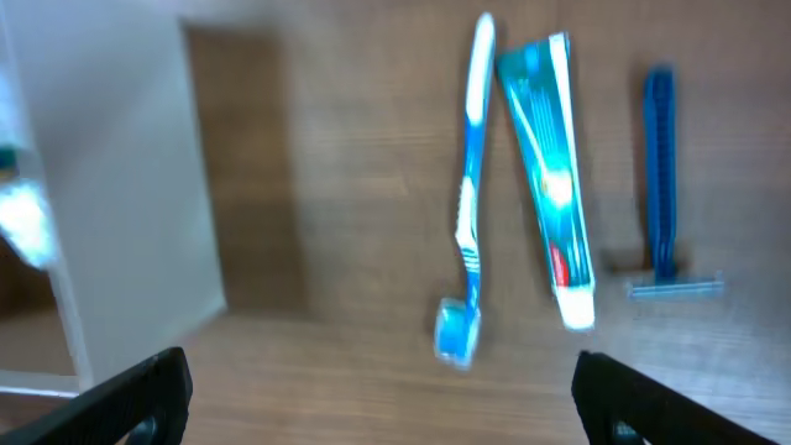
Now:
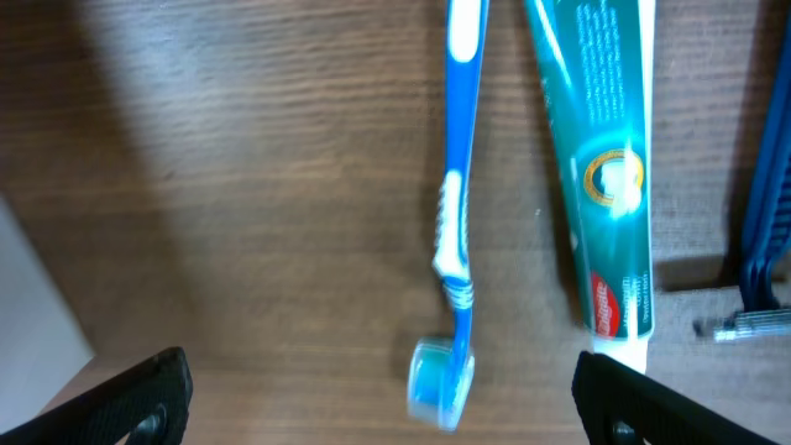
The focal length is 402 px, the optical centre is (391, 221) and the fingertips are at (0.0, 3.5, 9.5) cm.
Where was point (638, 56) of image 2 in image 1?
[561, 115]
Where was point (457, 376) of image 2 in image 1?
[469, 324]
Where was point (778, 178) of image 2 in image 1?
[655, 179]
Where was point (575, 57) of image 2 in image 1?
[530, 115]
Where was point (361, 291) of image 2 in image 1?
[409, 261]
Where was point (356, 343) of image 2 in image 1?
[402, 301]
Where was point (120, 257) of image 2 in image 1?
[263, 233]
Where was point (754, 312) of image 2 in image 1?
[661, 279]
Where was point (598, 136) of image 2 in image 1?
[546, 156]
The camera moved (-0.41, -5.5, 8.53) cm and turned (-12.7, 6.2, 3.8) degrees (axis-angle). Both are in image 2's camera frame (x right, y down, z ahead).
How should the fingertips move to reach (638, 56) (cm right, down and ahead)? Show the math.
In image 1: (561, 115)
Lens distortion: small
With the camera's turn undone = (561, 115) rotated by (12.7, -6.2, -3.8) degrees = (514, 8)
Disparity in x = 514 - 638 = -124 px
Pixels from centre = 514 - 391 = 123 px
Depth = (focal length * move right - pixels from centre * move ahead) / disparity = (402 * (-0.41) - 123 * 8.53) / (-124) = (-164.82 - 1049.19) / (-124) = -1214.01 / (-124) = 9.8 cm
Right of the camera = (x - centre x) * depth / focal length = (638 - 391) * 9.8 / 402 = 6.0 cm
Down from the camera = (y - centre y) * depth / focal length = (56 - 221) * 9.8 / 402 = -4.0 cm
From the fingertips = (right, down, depth) - fingertips = (6.0, -4.0, 9.8) - (0.0, 3.5, 9.5) = (6.0, -7.5, 0.3) cm
Would the fingertips close on that exact spot? no
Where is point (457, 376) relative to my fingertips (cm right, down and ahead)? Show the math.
In image 1: (469, 324)
Lens distortion: small
With the camera's turn undone = (469, 324) rotated by (12.7, -6.2, -3.8) degrees = (426, 228)
Disparity in y = 228 - 376 = -148 px
Pixels from centre = 228 - 221 = 7 px
Depth = (focal length * move down - pixels from centre * move ahead) / disparity = (402 * (-5.5) - 7 * 8.53) / (-148) = (-2211 - 59.71) / (-148) = -2270.71 / (-148) = 15.3 cm
Right of the camera = (x - centre x) * depth / focal length = (457 - 391) * 15.3 / 402 = 2.5 cm
Down from the camera = (y - centre y) * depth / focal length = (376 - 221) * 15.3 / 402 = 5.9 cm
From the fingertips = (right, down, depth) - fingertips = (2.5, 5.9, 15.3) - (0.0, 3.5, 9.5) = (2.5, 2.4, 5.8) cm
Would the fingertips close on that exact spot? no
